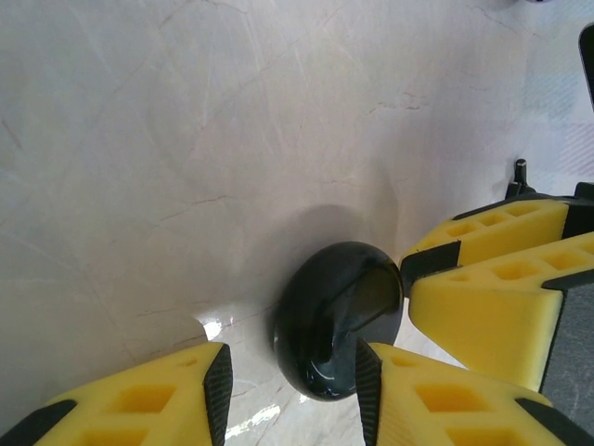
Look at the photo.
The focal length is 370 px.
Give me the direct distance from the point at (x=519, y=161) to the glossy black round charging case at pixel (x=339, y=316). -> 203mm.
Give the depth of the point at (x=272, y=427) relative to the camera. -> 119mm.
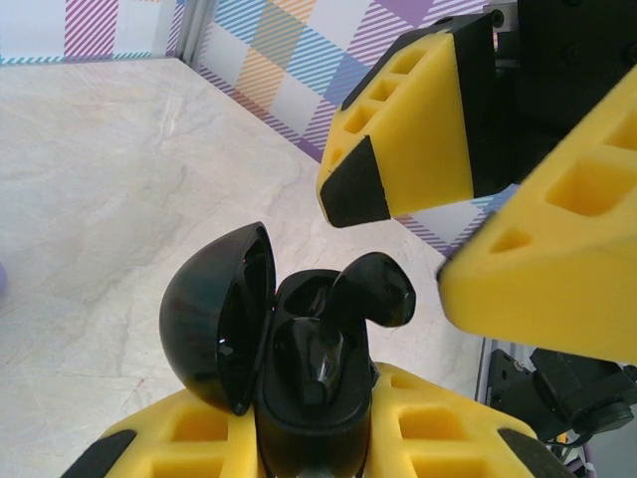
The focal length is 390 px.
Give me the direct distance from the point at (x=272, y=378) to the glossy black charging case at pixel (x=309, y=397). -> 9mm.
Give the depth of the point at (x=150, y=408) relative to the camera. -> 68mm.
